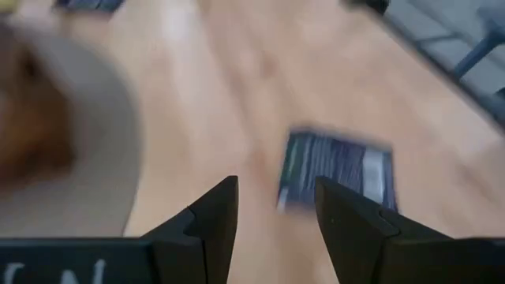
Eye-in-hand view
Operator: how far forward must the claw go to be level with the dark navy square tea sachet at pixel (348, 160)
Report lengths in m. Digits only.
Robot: 0.060
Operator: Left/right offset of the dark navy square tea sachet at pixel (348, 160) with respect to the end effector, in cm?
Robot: right: 5.2
